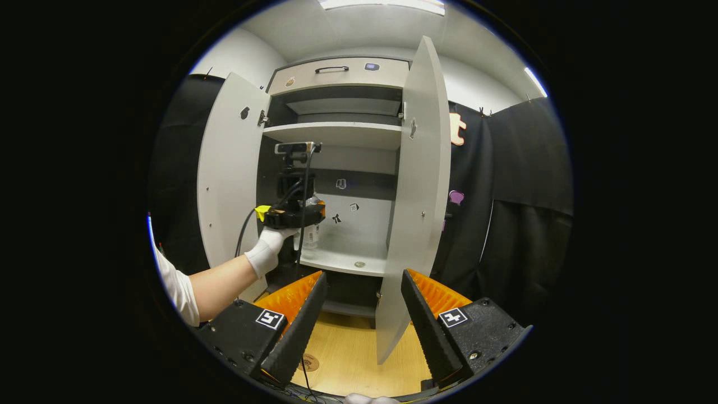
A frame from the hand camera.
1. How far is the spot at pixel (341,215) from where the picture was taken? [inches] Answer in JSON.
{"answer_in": 24.8}
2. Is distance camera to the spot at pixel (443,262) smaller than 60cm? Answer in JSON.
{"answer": false}
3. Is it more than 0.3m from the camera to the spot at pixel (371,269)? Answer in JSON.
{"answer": true}
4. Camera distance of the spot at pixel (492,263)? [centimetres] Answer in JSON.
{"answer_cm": 76.0}
